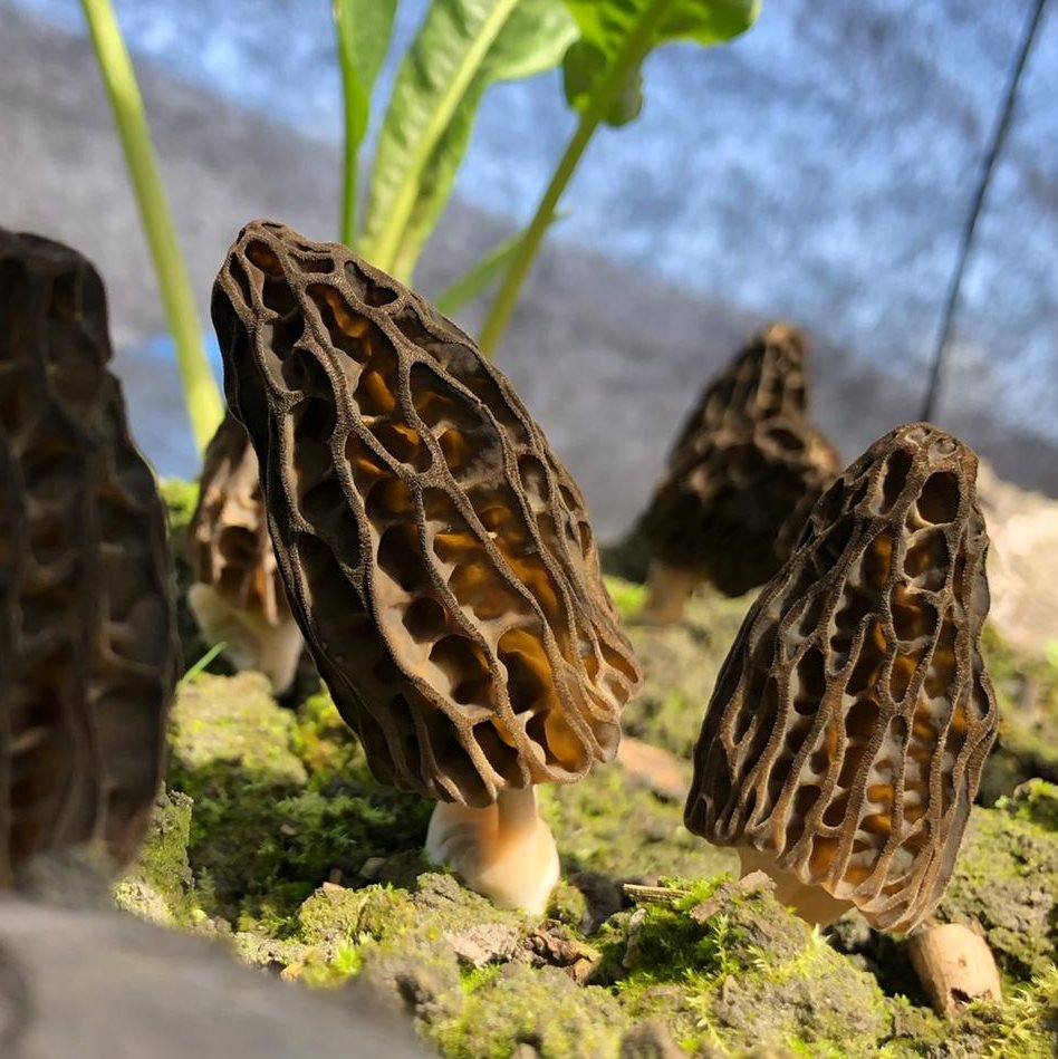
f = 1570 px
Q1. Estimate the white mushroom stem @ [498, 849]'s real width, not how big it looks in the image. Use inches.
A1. Something like 0.7 in.

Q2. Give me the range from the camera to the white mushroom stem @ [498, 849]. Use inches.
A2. It's about 8.3 in away.

